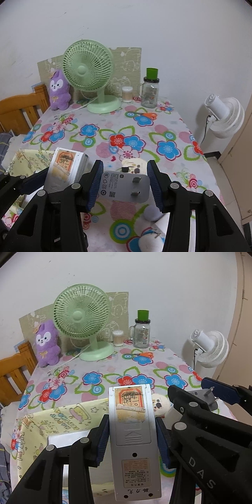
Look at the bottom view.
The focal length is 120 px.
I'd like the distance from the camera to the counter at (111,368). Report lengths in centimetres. 44.4 centimetres from the camera.
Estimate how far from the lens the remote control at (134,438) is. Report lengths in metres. The depth is 0.093 metres.
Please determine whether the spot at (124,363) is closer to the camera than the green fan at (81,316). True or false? False
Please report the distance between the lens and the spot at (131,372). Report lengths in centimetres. About 42.0 centimetres.
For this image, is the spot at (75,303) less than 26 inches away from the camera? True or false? True
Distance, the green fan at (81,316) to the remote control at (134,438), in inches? Around 14.9 inches.
